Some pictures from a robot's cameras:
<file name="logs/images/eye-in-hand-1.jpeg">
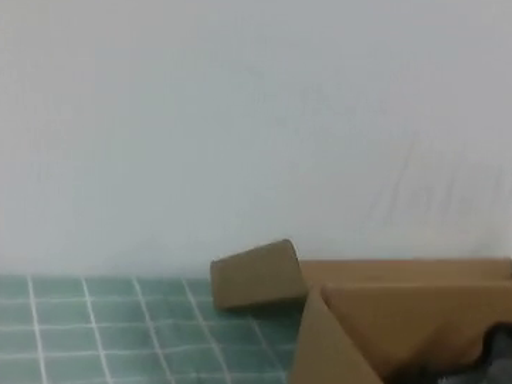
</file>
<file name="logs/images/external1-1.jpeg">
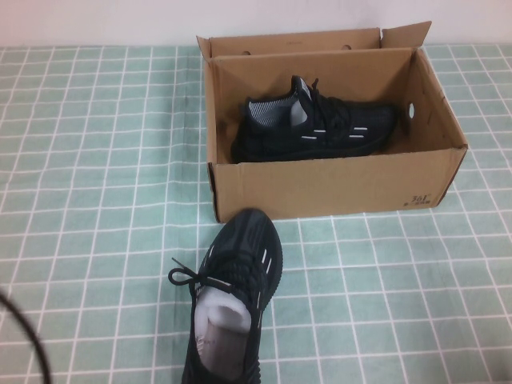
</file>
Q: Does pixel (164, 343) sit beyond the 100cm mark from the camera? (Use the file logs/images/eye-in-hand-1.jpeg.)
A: no
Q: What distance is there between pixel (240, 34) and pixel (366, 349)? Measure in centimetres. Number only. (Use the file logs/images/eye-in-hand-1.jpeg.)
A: 25.3
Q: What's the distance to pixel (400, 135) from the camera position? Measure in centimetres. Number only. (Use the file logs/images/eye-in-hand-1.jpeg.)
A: 73.3
